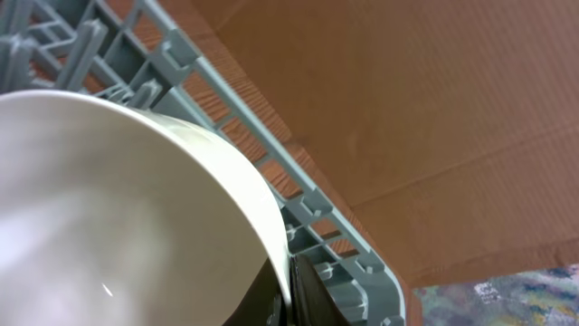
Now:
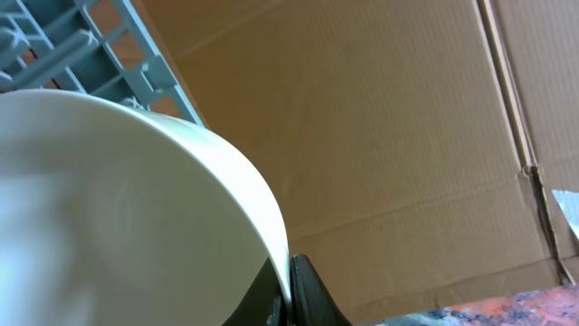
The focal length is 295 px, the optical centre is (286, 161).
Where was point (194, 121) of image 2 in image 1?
[226, 92]
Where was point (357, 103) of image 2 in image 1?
[423, 31]
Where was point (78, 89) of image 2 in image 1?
[117, 82]
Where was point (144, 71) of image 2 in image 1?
[167, 50]
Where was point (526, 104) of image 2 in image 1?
out of view
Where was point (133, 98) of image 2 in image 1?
[160, 82]
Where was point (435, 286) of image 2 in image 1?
[555, 240]
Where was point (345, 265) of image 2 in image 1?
[431, 222]
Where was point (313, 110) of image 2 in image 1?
[369, 52]
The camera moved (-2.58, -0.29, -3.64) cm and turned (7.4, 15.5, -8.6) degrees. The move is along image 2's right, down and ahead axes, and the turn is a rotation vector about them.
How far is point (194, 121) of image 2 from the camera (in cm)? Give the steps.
In image 1: (226, 92)
Lens distortion: small
With the camera's turn undone = (226, 92) rotated by (-7.4, -15.5, 8.6) degrees = (148, 112)
Disparity in x = 148 - 194 = -46 px
Pixels from centre = 148 - 286 = -138 px
Depth = (focal length * move right - pixels from centre * move ahead) / disparity = (295 * (-2.58) - (-138) * (-3.64)) / (-46) = (-761.1 - 502.32) / (-46) = -1263.42 / (-46) = 27.5 cm
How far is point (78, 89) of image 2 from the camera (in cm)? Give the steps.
In image 1: (117, 82)
Lens distortion: small
With the camera's turn undone = (117, 82) rotated by (-7.4, -15.5, 8.6) degrees = (13, 74)
Disparity in x = 13 - 78 = -65 px
Pixels from centre = 13 - 286 = -273 px
Depth = (focal length * move right - pixels from centre * move ahead) / disparity = (295 * (-2.58) - (-273) * (-3.64)) / (-65) = (-761.1 - 993.72) / (-65) = -1754.82 / (-65) = 27.0 cm
